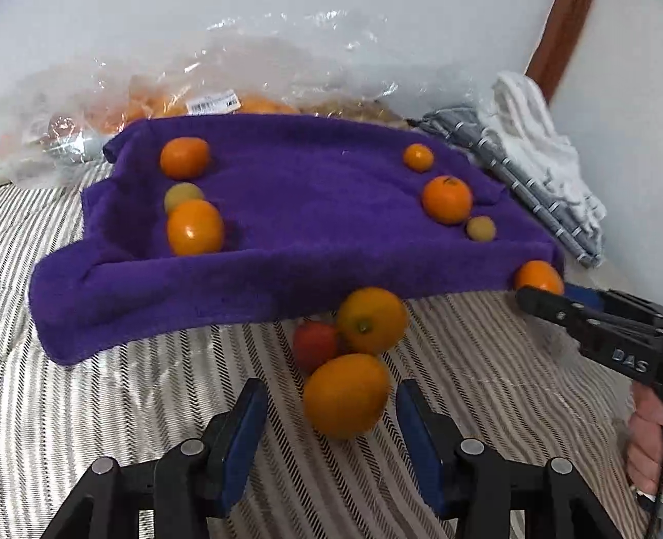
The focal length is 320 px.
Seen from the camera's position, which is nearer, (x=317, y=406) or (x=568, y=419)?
(x=317, y=406)

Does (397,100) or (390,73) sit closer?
(390,73)

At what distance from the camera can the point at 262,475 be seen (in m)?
0.100

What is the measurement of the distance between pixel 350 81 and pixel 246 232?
0.282 metres

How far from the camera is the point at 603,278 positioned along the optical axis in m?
0.309

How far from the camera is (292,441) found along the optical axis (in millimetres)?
114

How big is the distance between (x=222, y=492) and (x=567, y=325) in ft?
0.632

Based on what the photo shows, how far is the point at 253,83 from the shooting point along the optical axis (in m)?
0.322

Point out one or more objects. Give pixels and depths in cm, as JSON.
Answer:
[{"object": "red fruit", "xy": [315, 344], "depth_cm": 12.9}, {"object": "orange", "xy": [346, 395], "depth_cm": 10.6}, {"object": "purple towel", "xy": [306, 205], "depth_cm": 22.7}]

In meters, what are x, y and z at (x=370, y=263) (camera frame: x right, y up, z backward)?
(0.019, 0.003, -0.154)

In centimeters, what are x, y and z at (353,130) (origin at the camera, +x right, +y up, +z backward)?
(2.3, 14.8, -31.4)

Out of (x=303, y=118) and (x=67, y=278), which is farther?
(x=303, y=118)

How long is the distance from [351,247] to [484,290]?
0.403 ft

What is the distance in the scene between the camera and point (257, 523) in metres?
0.086

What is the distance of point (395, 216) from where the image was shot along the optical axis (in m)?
0.246

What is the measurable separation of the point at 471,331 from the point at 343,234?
0.343ft

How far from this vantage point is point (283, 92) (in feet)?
1.089

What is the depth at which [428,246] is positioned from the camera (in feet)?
0.547
